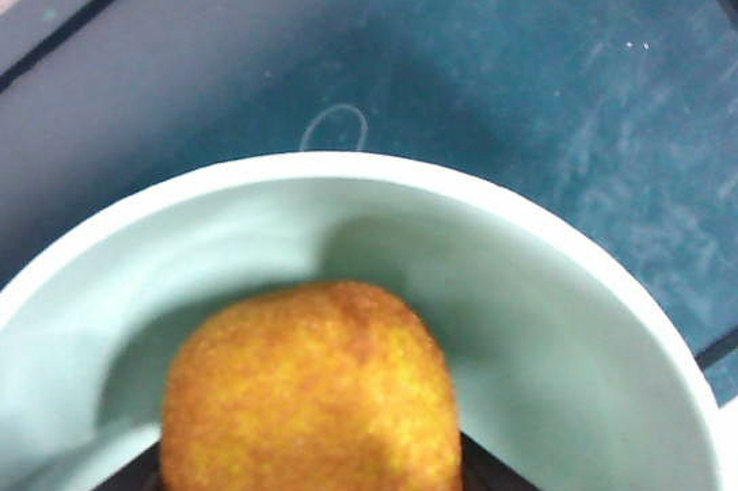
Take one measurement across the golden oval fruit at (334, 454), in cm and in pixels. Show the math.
Actual size ≈ 4.8 cm
Opposite edges: (160, 454), (460, 454)
Size in pixels = 460 − 160 = 300 px
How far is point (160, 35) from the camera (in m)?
0.140
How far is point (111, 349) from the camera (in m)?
0.124
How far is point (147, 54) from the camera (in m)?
0.140
